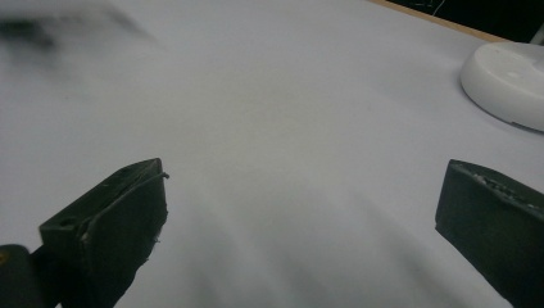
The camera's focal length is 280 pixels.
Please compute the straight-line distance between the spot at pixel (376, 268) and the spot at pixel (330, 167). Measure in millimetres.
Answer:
About 69 millimetres
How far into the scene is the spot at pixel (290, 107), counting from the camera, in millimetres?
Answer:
About 234 millimetres
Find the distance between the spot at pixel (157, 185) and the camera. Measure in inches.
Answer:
About 3.0 inches
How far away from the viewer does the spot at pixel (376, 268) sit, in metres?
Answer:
About 0.139 metres
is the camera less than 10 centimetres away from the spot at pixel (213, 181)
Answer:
No
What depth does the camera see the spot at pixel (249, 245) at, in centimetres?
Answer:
About 14.6 centimetres
